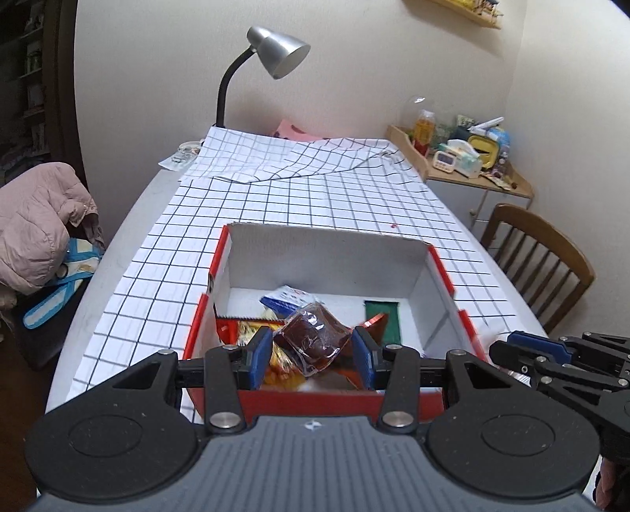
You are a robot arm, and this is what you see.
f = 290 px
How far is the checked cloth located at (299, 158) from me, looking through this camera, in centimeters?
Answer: Looks like 83.2 cm.
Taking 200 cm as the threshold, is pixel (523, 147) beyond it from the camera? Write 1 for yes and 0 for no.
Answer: 0
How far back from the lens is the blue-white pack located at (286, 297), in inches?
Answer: It's 14.1 in away.
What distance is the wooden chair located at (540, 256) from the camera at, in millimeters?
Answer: 842 mm from the camera.
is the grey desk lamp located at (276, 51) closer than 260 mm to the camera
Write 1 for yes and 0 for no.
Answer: 0
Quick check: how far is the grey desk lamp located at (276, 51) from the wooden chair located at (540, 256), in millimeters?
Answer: It comes to 1084 mm.
